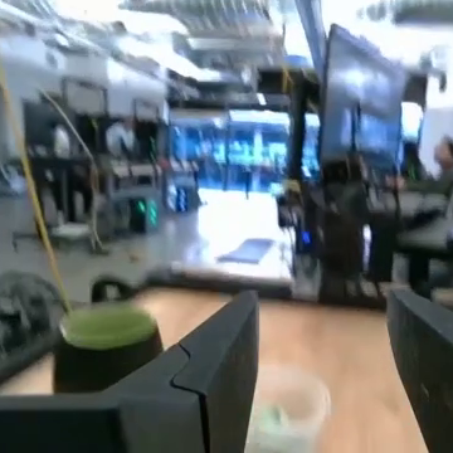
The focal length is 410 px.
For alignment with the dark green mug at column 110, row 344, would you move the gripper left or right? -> left
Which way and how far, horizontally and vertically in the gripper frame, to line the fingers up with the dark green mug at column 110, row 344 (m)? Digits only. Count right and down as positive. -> -0.164, 0.163
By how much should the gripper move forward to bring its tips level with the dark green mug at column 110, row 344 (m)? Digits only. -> 0.207
